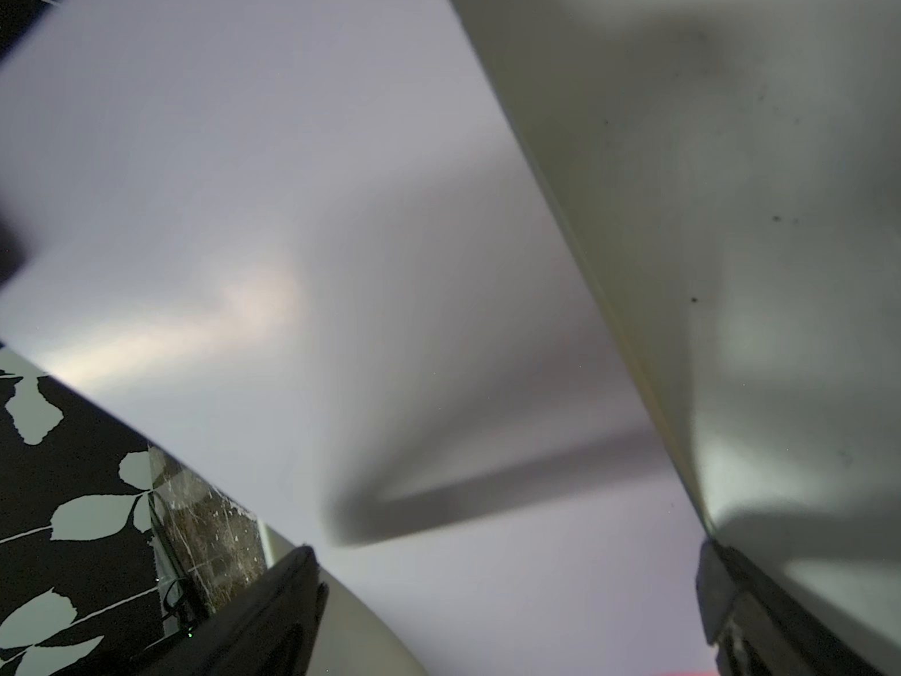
To set a cup down right next to the box at pixel column 858, row 225, which side of the image should it go on, left or right? Answer: right
For someone standing in front of the camera and facing it, is the box at pixel column 858, row 225 to their right or left? Answer: left
